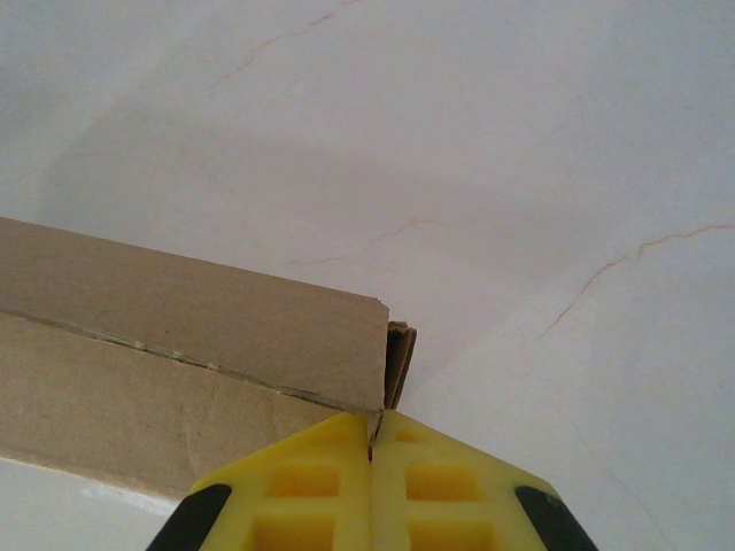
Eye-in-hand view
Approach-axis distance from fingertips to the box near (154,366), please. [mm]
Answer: 9 millimetres
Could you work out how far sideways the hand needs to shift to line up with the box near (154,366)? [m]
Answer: 0.047 metres to the left
